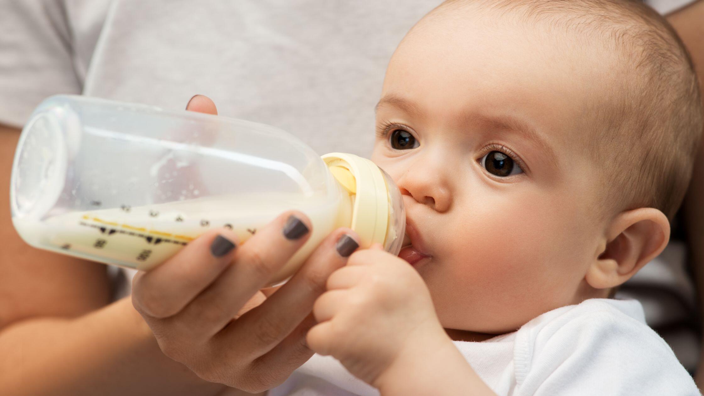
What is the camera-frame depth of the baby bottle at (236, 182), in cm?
72.6
